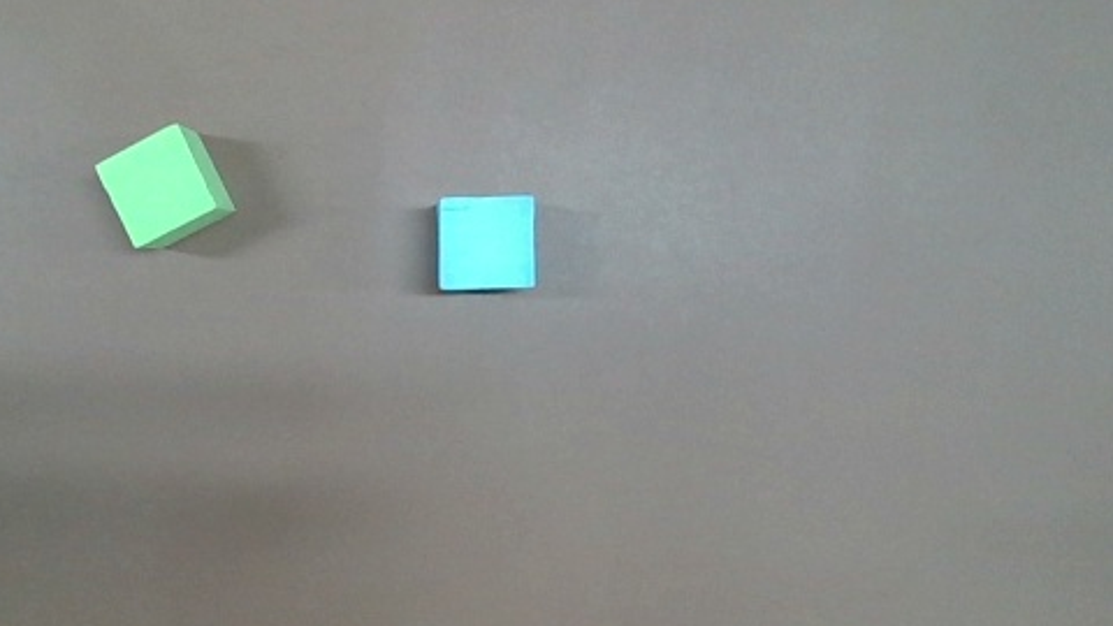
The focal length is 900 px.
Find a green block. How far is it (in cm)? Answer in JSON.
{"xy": [165, 186], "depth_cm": 57.5}
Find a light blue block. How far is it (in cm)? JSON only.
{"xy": [488, 242], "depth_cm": 57.9}
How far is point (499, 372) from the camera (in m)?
0.644
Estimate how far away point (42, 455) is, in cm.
65.3
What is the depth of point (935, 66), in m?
0.618
